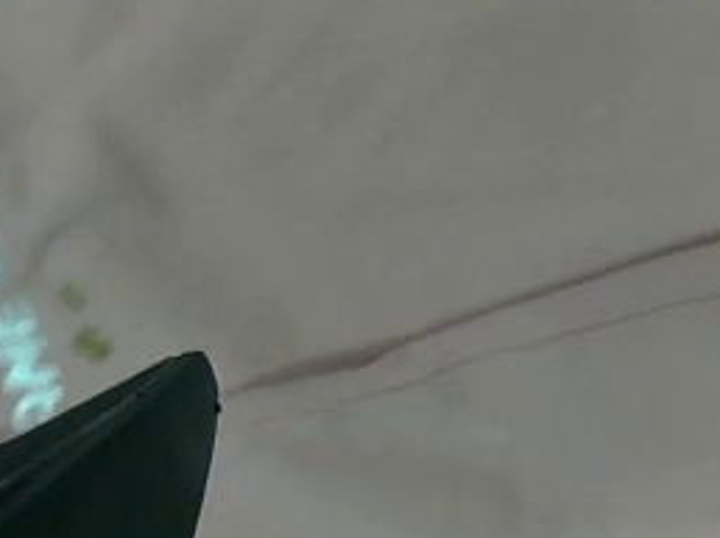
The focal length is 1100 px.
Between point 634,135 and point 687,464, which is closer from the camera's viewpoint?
point 634,135

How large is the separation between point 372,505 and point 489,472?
32mm

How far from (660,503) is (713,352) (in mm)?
43

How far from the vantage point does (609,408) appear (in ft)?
0.868

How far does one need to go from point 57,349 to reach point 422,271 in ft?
0.304

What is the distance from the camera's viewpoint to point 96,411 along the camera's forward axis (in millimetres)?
126

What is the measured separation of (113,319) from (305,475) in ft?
0.200

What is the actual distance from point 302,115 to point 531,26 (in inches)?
2.20

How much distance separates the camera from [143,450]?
0.129 m

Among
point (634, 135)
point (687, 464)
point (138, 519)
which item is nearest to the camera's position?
point (138, 519)

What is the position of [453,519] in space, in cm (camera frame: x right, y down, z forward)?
(2.4, 6.4, 28.2)

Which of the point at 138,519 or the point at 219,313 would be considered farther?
the point at 219,313

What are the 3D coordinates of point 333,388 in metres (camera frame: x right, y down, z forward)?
(-0.006, 0.029, 0.275)

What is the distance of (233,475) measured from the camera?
11.32 inches

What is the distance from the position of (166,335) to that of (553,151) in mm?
105

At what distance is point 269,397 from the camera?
279 millimetres

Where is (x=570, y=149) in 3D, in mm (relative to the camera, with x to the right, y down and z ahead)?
(48, -27, 247)

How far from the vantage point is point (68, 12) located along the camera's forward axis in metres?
0.257

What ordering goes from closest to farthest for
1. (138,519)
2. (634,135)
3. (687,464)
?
(138,519) < (634,135) < (687,464)

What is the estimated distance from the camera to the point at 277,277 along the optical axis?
0.269m

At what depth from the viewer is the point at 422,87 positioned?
24.9 centimetres

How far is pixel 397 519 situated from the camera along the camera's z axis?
284 mm

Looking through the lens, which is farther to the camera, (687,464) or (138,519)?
(687,464)
